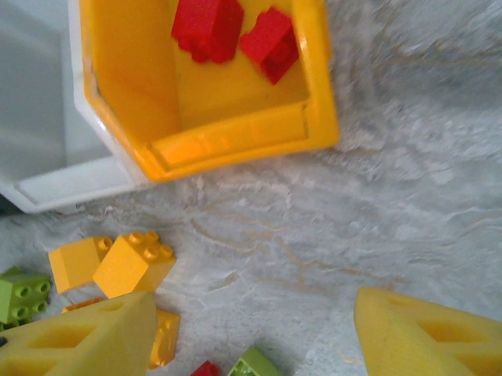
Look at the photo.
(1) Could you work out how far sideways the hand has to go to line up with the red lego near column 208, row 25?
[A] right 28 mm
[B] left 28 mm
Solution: B
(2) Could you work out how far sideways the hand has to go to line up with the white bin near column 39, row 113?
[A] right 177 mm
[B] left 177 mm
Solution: B
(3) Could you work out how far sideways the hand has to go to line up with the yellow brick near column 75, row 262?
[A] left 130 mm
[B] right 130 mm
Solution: A
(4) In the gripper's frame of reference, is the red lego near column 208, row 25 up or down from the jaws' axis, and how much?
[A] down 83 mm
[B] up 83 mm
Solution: B
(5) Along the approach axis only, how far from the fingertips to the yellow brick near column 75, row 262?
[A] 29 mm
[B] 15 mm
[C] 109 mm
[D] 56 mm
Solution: C
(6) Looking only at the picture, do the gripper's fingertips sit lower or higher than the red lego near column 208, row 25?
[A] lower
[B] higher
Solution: A
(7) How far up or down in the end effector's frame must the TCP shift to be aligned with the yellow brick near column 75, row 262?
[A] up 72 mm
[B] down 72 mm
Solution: B
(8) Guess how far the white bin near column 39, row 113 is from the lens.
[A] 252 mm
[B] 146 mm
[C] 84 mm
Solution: A
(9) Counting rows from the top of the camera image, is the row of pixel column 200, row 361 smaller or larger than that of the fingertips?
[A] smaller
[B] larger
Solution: B
